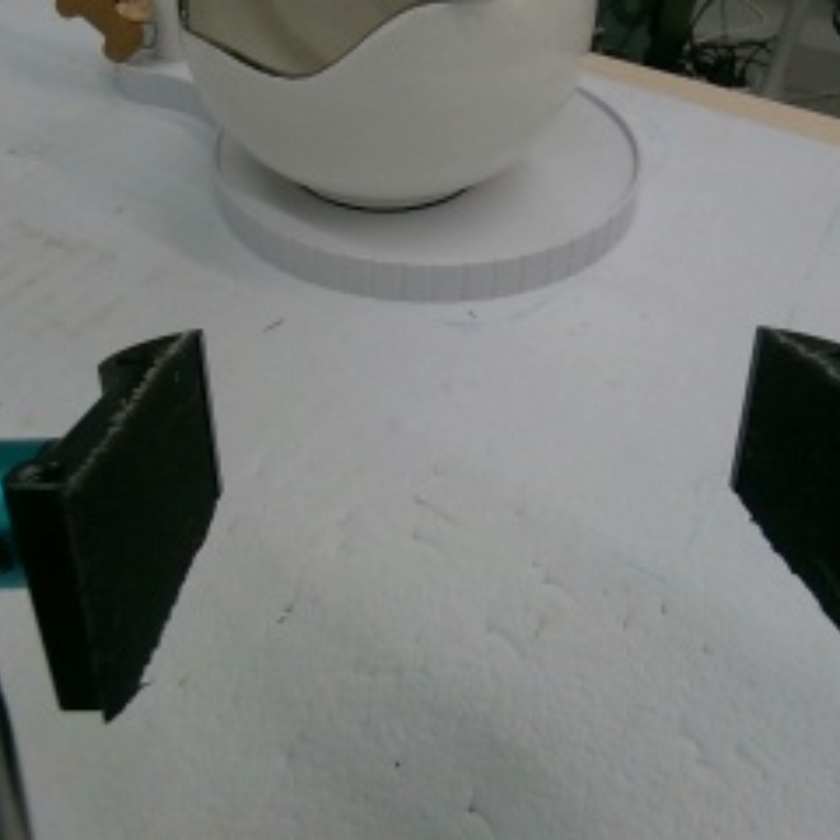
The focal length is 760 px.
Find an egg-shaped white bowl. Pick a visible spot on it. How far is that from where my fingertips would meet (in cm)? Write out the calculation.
Where the fingertips would meet: pixel (475, 463), depth ≈ 11.2 cm
Egg-shaped white bowl: pixel (386, 106), depth ≈ 21.1 cm
Ahead = object depth - fingertip depth = 21.1 - 11.2 = 9.9 cm
Right of the fingertips ≈ -1.7 cm
Down from the fingertips ≈ -9.3 cm
Distance = √(ahead² + right² + down²) = √(9.9² + (-1.7)² + (-9.3)²) = 13.7 cm
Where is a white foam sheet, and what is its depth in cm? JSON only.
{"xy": [502, 645], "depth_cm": 17.2}
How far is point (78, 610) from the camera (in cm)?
7.4
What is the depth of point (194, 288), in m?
0.255
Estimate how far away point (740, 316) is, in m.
0.252
